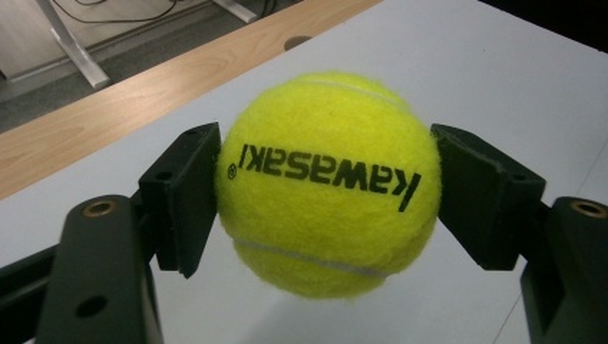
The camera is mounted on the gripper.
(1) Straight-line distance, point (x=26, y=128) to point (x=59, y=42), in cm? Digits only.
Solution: 150.0
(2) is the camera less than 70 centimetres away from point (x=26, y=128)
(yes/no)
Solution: yes
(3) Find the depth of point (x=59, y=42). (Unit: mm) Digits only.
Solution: 1405
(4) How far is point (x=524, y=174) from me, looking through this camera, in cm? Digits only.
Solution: 7.7
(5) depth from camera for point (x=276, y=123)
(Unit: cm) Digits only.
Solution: 8.6
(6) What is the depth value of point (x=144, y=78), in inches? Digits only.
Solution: 13.6
